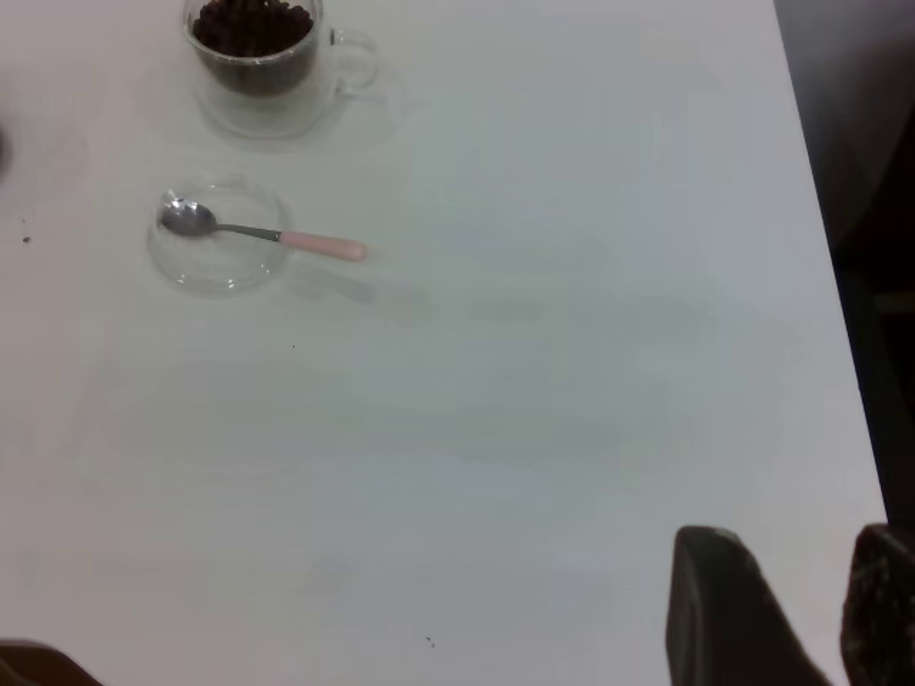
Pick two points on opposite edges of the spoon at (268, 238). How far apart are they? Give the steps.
True size ≈ 13.2 cm
Endpoints: (160, 212), (361, 261)
Size in the image = √((361 - 160)² + (261 - 212)²) = 207 px
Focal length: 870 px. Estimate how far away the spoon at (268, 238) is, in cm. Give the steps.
Depth = focal length · true size / size in the image = 870 · 13.2 / 207 = 55.5 cm
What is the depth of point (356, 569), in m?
0.460
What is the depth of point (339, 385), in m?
0.511
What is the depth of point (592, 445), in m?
0.501
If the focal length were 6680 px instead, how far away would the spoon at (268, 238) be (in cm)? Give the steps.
Depth = focal length · true size / size in the image = 6680 · 13.2 / 207 = 426.0 cm
